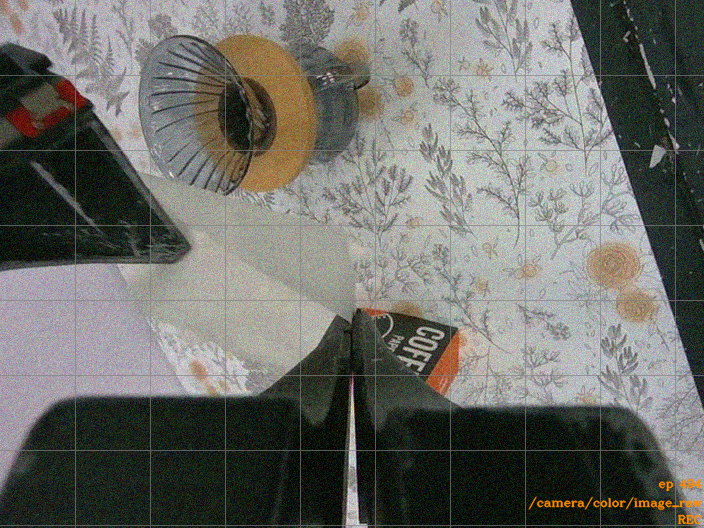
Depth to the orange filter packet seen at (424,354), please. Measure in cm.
39.3 cm
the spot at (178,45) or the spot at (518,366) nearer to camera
The spot at (178,45)
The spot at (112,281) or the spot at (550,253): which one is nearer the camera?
The spot at (550,253)
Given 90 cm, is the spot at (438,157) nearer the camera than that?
Yes
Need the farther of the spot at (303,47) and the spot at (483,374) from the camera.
The spot at (483,374)
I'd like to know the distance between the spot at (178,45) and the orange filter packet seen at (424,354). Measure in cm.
31.1 cm
